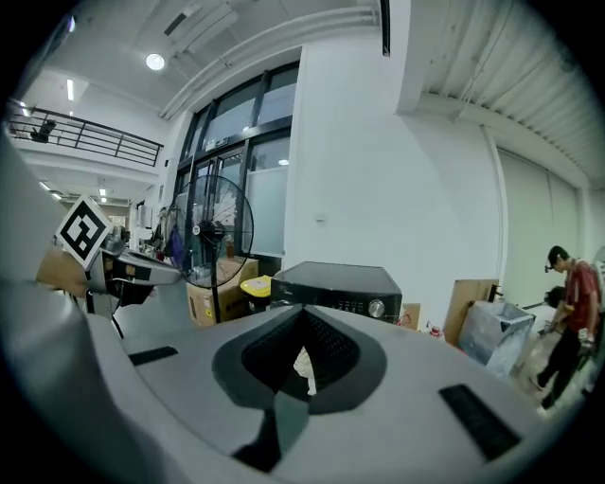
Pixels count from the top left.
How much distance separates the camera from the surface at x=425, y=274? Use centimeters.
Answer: 98.9 cm, roughly.
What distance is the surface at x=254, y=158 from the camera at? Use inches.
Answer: The depth is 78.6 in.
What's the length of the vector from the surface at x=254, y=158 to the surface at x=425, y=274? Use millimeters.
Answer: About 2634 mm apart.
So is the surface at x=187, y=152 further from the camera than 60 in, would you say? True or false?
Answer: True
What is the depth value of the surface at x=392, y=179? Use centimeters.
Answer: Depth: 105.6 cm.
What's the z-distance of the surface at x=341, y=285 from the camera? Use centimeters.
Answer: Maybe 58.6 cm.
